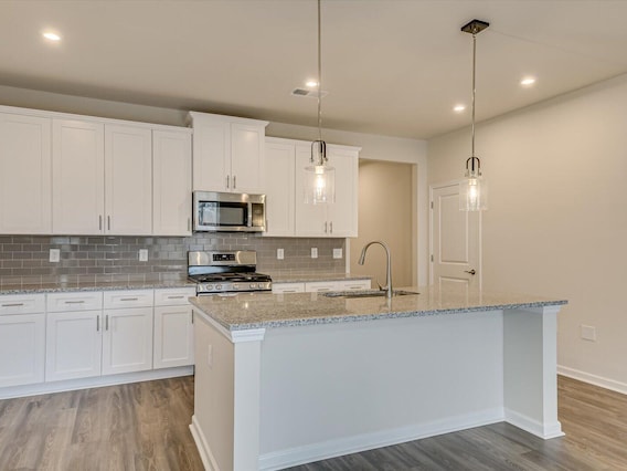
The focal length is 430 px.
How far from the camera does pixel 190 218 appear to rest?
14.7 feet

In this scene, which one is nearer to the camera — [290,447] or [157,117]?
[290,447]

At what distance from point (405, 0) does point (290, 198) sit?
273 centimetres

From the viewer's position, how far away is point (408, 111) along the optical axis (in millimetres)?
4696

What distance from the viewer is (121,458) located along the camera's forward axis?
2589mm

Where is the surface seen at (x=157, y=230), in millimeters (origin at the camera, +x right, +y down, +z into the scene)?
(-1548, -50, 4340)

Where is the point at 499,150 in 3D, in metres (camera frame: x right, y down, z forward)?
(2.13, -0.97, 4.88)

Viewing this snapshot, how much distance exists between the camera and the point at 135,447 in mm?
2727

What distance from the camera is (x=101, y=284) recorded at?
13.2 feet

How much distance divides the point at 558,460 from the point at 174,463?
2.22 meters

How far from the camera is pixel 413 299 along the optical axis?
2.75 m

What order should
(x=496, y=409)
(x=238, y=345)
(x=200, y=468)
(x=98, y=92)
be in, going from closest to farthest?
1. (x=238, y=345)
2. (x=200, y=468)
3. (x=496, y=409)
4. (x=98, y=92)

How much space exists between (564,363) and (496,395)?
1.55 metres

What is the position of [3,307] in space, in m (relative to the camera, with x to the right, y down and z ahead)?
(-2.52, 0.59, 3.60)

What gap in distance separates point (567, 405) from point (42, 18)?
4.66 m

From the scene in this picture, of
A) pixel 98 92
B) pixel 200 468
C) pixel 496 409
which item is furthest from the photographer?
pixel 98 92

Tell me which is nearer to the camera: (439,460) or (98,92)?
(439,460)

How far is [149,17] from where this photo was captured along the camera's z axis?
2794 mm

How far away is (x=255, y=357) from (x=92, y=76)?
10.1 ft

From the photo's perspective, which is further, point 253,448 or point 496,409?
point 496,409

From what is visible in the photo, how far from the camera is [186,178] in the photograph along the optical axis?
4.45 m

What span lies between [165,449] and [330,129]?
4.05 metres

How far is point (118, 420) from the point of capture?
124 inches
